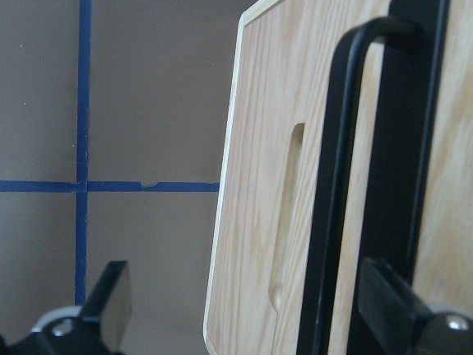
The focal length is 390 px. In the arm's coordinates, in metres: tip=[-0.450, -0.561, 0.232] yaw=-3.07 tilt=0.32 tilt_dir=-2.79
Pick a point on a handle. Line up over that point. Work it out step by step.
Handle: pixel (333, 189)
Spot straight below the gripper: (162, 192)
Error right in the image ≈ 0.026 m
Error up in the image ≈ 0.037 m
Image right, in the arm's axes = (cos(yaw), sin(yaw)) = (cos(-3.07), sin(-3.07)) = (-0.997, -0.072)
Image up, in the arm's axes = (-sin(yaw), cos(yaw)) = (0.072, -0.997)
Move = error right · image right + error up · image up = 0.026 · (-0.997, -0.072) + 0.037 · (0.072, -0.997) = (-0.023, -0.039) m
Target = tip + move = (-0.450, -0.561) + (-0.023, -0.039) = (-0.473, -0.600) m
Length of the move = √((-0.023)² + (-0.039)²) = 0.045 m
Lined up already (within 0.02 m)? 0.045 ≥ 0.02, so no
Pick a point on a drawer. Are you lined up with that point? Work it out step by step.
Drawer: pixel (365, 171)
Spot straight below the gripper: (162, 192)
Error right in the image ≈ 0.058 m
Error up in the image ≈ 0.040 m
Image right, in the arm's axes = (cos(yaw), sin(yaw)) = (cos(-3.07), sin(-3.07)) = (-0.997, -0.072)
Image up, in the arm's axes = (-sin(yaw), cos(yaw)) = (0.072, -0.997)
Move = error right · image right + error up · image up = 0.058 · (-0.997, -0.072) + 0.040 · (0.072, -0.997) = (-0.055, -0.044) m
Target = tip + move = (-0.450, -0.561) + (-0.055, -0.044) = (-0.505, -0.605) m
Length of the move = √((-0.055)² + (-0.044)²) = 0.070 m
Lined up (within 0.02 m)? 0.070 ≥ 0.02, so no
